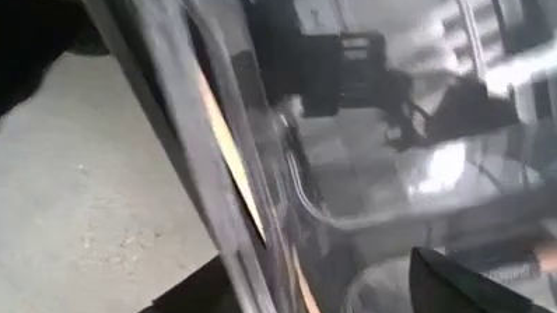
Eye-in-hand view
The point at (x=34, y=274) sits 1.04 m from the camera.
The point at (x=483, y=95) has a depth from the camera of 0.19 m.
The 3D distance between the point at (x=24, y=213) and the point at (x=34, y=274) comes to 0.16 m.
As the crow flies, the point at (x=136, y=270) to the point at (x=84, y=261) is 0.12 m.
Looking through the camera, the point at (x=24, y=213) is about 0.99 m away.
